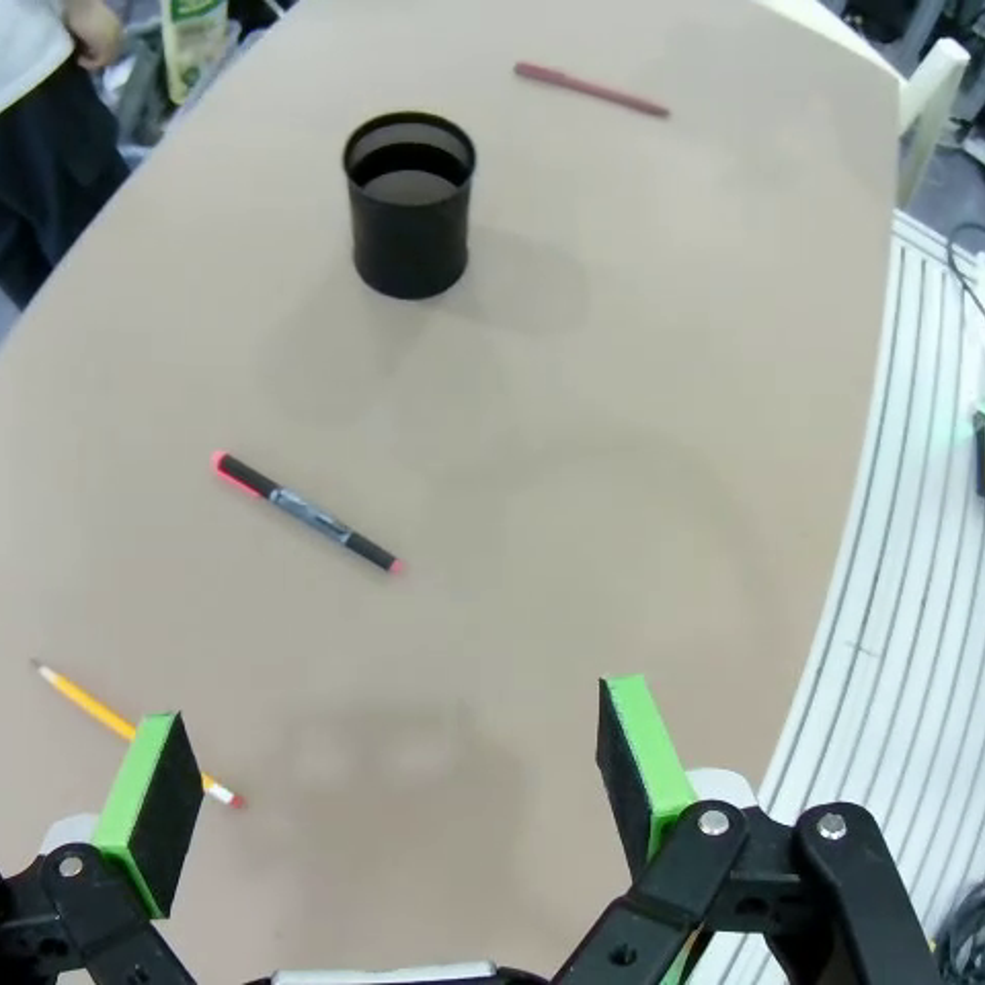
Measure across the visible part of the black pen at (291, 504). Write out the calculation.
Real size ≈ 13.8 cm
Edge pixels: (211, 457), (401, 568)
Size in the image = √((401 − 211)² + (568 − 457)²) = 220 px
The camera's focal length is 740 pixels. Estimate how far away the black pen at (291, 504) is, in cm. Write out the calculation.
Distance = focal length × real size / size in the image = 740 × 13.8 / 220 = 46.4 cm
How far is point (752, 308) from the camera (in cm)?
49.4
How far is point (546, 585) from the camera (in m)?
0.439
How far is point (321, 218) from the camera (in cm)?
52.8
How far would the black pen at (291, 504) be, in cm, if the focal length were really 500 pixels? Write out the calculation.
Distance = focal length × real size / size in the image = 500 × 13.8 / 220 = 31.4 cm
